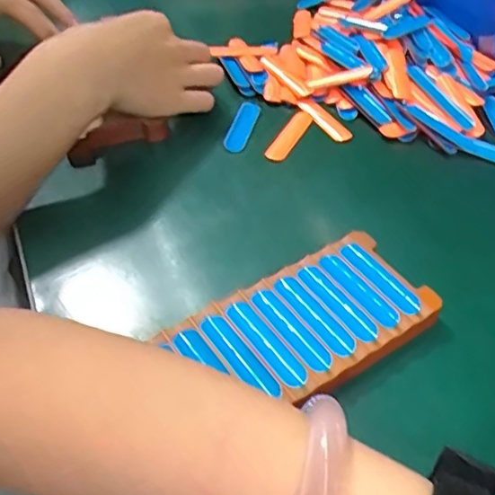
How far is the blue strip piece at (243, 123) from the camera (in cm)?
45.7
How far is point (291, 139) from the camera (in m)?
0.450
